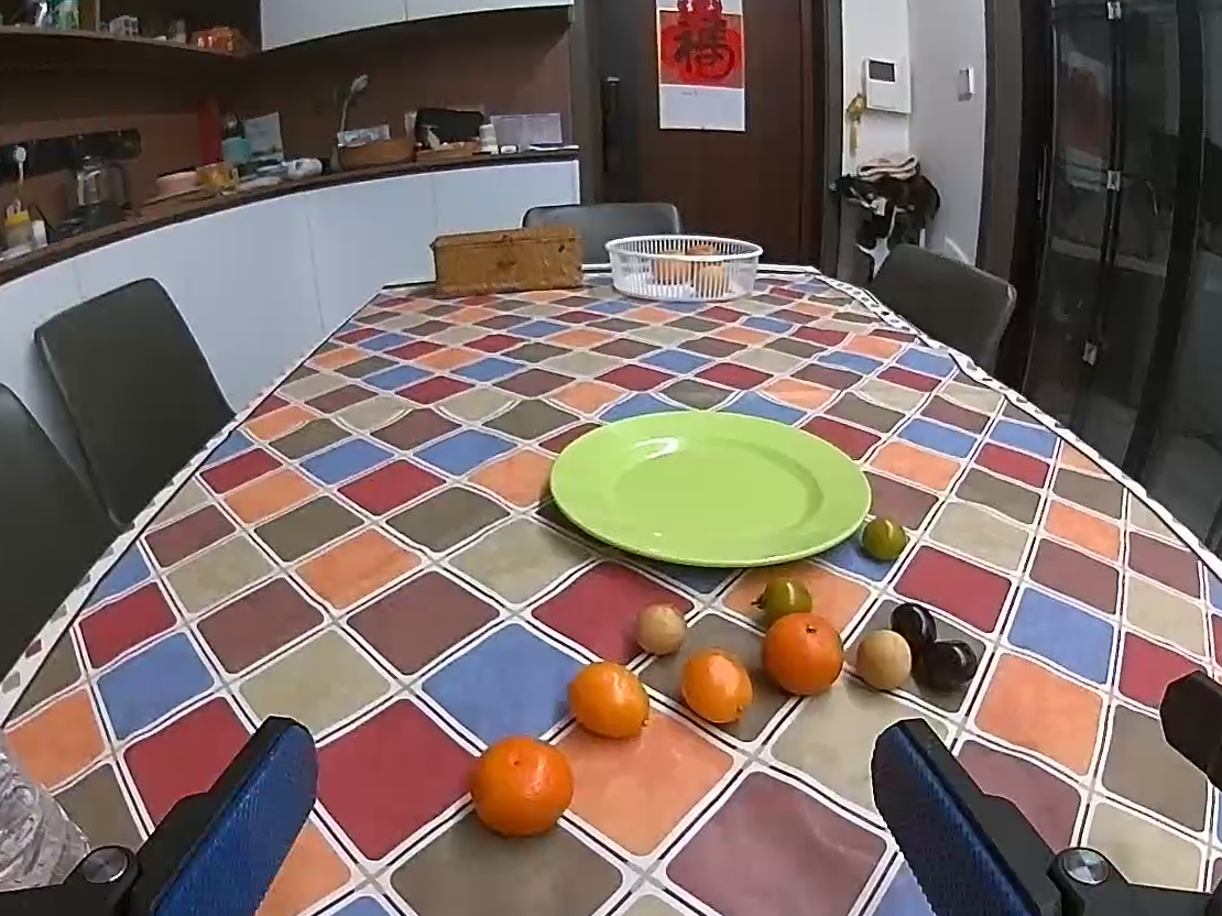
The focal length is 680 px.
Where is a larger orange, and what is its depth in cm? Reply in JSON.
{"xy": [520, 784], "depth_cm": 23.6}
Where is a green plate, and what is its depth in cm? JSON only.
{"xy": [709, 491], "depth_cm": 47.0}
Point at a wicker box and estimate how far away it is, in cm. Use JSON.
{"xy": [482, 262], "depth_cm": 107.1}
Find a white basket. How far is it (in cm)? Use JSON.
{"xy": [654, 268], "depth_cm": 97.2}
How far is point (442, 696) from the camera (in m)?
0.316
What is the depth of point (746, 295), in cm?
103.8
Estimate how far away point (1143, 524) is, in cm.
42.2
